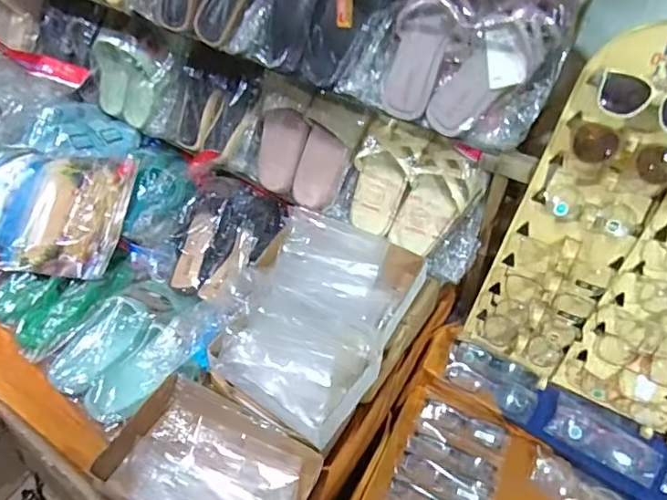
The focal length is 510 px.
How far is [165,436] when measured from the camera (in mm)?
676

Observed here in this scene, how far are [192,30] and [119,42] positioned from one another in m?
0.250

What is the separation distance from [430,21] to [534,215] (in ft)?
1.004

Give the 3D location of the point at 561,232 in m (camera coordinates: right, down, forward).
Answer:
(0.322, -0.025, 0.735)

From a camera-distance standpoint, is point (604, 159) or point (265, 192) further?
point (265, 192)

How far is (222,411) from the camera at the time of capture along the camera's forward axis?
0.703 m

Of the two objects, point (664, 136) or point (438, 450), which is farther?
point (438, 450)

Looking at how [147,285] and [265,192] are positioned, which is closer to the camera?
[147,285]

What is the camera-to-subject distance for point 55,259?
85.2 cm

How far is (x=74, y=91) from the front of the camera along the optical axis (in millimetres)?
1047

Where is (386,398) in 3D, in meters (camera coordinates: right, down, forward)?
(0.080, 0.225, 0.782)

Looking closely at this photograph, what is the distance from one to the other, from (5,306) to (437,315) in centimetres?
71.6

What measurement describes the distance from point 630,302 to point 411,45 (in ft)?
1.523

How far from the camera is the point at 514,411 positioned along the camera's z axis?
82.3cm

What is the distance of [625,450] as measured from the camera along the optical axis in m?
0.766

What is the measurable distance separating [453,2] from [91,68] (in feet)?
2.517

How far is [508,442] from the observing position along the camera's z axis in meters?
0.826

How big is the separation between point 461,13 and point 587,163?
0.844ft

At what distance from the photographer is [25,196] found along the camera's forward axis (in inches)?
35.56

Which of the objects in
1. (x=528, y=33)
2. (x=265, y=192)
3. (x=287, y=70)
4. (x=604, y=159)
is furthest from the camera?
(x=265, y=192)

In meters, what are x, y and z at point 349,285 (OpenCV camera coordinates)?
(0.023, 0.050, 0.729)

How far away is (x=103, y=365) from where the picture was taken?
73.3 centimetres

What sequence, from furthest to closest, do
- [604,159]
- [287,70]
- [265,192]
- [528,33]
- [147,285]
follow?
[265,192]
[147,285]
[287,70]
[604,159]
[528,33]
